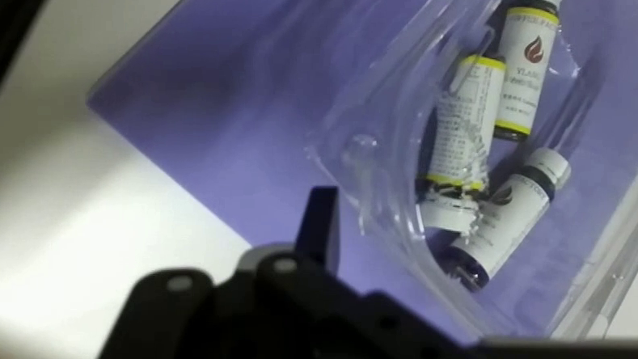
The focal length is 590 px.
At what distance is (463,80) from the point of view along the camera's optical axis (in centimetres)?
25.1

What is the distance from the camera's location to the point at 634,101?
34.5cm

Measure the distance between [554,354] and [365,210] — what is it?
6.37 inches

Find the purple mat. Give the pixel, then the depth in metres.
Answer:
(194,77), 0.214 metres

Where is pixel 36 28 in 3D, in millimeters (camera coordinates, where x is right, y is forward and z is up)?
(-84, 188, 46)

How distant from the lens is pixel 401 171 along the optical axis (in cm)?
25.8

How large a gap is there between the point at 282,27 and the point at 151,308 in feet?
0.48

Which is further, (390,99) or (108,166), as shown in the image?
(390,99)

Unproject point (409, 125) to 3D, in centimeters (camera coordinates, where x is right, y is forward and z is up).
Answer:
(4.1, 26.1, 2.4)

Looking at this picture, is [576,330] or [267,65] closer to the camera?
[267,65]

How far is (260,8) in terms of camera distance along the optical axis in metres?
0.22

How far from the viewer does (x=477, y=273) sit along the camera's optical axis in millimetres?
271

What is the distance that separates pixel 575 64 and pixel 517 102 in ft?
0.25

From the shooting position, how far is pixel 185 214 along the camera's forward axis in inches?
8.71

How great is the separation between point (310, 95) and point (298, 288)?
0.14 m

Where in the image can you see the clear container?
(613, 133)

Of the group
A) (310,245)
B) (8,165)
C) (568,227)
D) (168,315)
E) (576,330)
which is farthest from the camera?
(576,330)

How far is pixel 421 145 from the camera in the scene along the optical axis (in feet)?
0.88

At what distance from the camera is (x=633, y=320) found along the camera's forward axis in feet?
1.27
